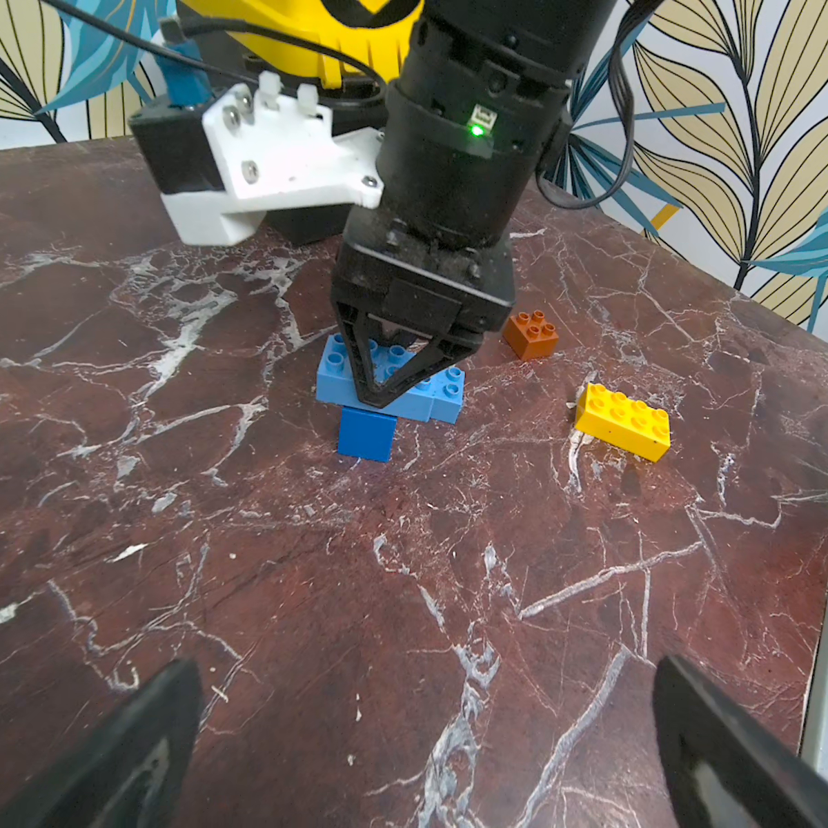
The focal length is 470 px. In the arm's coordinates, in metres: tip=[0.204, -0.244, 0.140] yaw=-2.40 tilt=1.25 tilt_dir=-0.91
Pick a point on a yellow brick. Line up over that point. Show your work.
Yellow brick: at (614, 418)
Spot straight below the gripper: (348, 781)
Gap right in the image ≈ 0.168 m
Gap up in the image ≈ 0.199 m
Image right, in the arm's axes = (cos(yaw), sin(yaw)) = (cos(-2.40), sin(-2.40)) = (-0.737, -0.675)
Image up, in the arm's axes = (-sin(yaw), cos(yaw)) = (0.675, -0.737)
Move = gap right × image right + gap up × image up = 0.168 × (-0.737, -0.675) + 0.199 × (0.675, -0.737) = (0.011, -0.260) m
Target = tip + move = (0.204, -0.244) + (0.011, -0.260) = (0.215, -0.504) m
Distance to move = √(0.011² + (-0.260)²) = 0.260 m
Lined up already (within 0.02 m)? 0.260 ≥ 0.02, so no
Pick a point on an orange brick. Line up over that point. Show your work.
Orange brick: at (531, 334)
Spot straight below the gripper: (348, 781)
Gap right in the image ≈ 0.115 m
Gap up in the image ≈ 0.273 m
Image right, in the arm's axes = (cos(yaw), sin(yaw)) = (cos(-2.40), sin(-2.40)) = (-0.737, -0.675)
Image up, in the arm's axes = (-sin(yaw), cos(yaw)) = (0.675, -0.737)
Move = gap right × image right + gap up × image up = 0.115 × (-0.737, -0.675) + 0.273 × (0.675, -0.737) = (0.100, -0.279) m
Target = tip + move = (0.204, -0.244) + (0.100, -0.279) = (0.304, -0.523) m
Distance to move = √(0.100² + (-0.279)²) = 0.296 m
Lined up already (within 0.02 m)? 0.296 ≥ 0.02, so no
